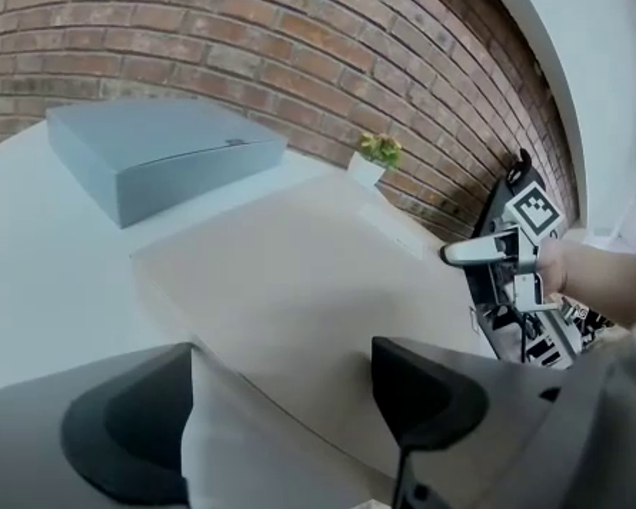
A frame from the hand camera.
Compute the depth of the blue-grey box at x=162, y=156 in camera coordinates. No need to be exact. 15 cm.
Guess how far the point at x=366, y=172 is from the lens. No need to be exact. 51 cm.
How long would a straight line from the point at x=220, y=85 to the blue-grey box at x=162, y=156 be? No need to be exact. 35 cm.
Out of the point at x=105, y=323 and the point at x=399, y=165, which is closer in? The point at x=105, y=323.
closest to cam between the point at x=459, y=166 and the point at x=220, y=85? The point at x=220, y=85.
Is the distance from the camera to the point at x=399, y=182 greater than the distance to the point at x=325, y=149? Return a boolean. True
